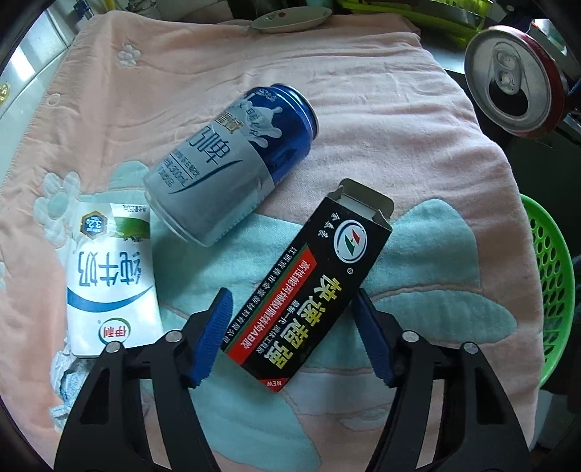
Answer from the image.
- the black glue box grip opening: 1.7 in
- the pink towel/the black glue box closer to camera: the black glue box
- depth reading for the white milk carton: 4.0 in
